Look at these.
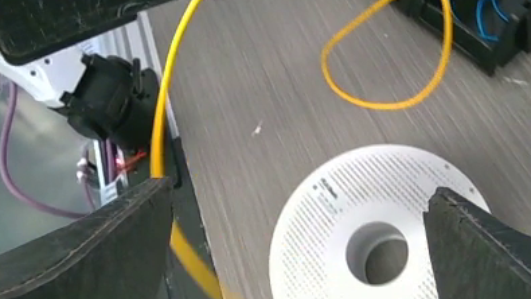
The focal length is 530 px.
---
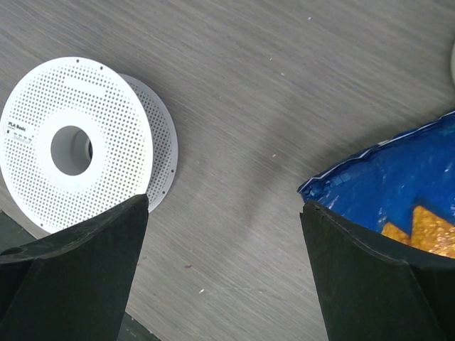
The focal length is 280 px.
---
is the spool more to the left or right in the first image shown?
right
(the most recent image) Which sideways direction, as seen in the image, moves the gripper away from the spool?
right
